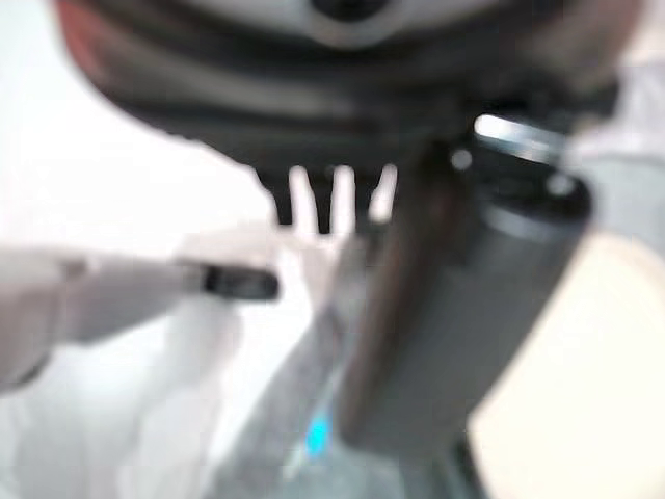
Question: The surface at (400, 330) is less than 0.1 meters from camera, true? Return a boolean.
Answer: True

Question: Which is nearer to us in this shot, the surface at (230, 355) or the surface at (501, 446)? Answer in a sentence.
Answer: The surface at (230, 355) and the surface at (501, 446) differ in depth, and the closer of them is the surface at (501, 446).

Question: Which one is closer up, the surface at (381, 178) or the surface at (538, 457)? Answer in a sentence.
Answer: Looking at the surface at (381, 178) and the surface at (538, 457), the camera sits closer to the surface at (381, 178).

